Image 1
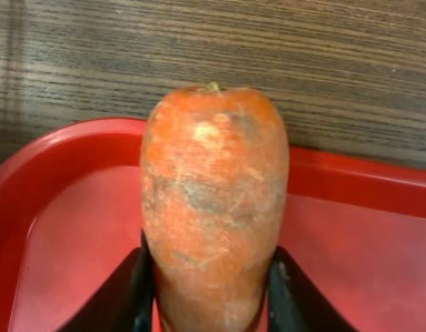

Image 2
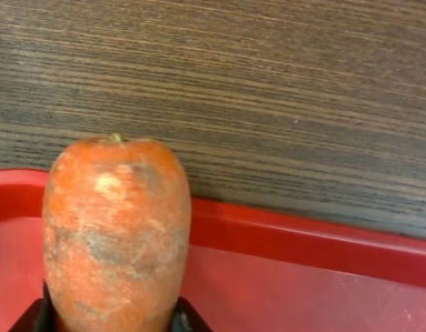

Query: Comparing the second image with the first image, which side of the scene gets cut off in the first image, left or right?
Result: right
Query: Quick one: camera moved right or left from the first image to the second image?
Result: right
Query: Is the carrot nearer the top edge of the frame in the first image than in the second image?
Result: yes
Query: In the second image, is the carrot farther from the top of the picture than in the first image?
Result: yes
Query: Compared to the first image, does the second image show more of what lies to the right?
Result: yes
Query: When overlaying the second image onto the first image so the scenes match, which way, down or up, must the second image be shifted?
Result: up
